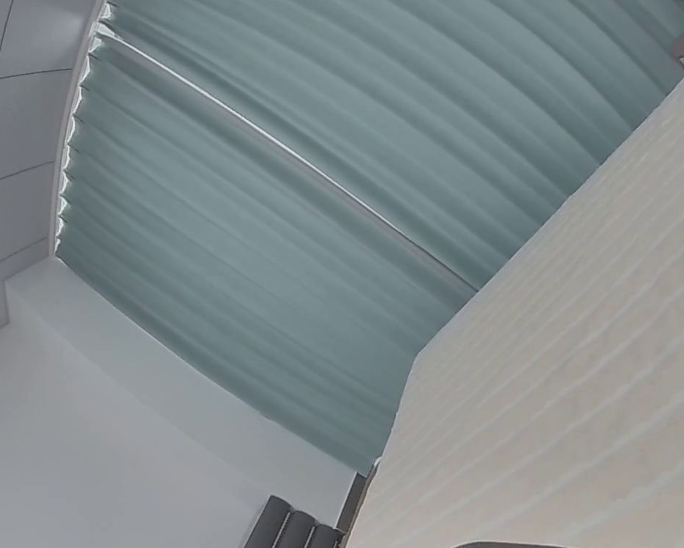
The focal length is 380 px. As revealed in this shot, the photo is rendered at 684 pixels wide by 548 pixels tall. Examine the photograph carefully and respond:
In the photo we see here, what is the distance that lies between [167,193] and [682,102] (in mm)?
2315

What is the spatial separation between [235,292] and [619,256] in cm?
200.8

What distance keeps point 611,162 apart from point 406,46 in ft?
3.043

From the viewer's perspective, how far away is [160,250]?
2.328 meters

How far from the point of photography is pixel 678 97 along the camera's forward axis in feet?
2.642

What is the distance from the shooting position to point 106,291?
2.674 m

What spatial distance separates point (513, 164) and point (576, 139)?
282mm

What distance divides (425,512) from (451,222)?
51.11 inches

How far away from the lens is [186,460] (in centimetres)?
228.4

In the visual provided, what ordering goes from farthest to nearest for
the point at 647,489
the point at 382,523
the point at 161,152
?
the point at 161,152 > the point at 382,523 > the point at 647,489

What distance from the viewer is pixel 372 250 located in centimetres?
184.7

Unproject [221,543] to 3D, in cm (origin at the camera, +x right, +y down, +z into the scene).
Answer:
(-86.7, 163.8, 204.9)

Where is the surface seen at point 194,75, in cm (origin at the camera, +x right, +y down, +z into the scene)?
(-74.6, -98.1, 183.2)

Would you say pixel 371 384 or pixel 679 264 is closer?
pixel 679 264

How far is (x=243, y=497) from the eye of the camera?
2.240 m

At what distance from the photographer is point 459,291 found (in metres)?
1.767

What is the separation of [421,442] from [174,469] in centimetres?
213.5

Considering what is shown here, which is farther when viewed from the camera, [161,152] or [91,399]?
[91,399]

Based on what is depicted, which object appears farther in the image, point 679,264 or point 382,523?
point 382,523

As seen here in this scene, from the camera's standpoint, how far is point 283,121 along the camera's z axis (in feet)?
5.811

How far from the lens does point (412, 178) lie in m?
1.659

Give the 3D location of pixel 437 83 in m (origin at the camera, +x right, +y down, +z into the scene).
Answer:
(0.350, -0.786, 1.479)

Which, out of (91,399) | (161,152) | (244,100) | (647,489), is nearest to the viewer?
(647,489)
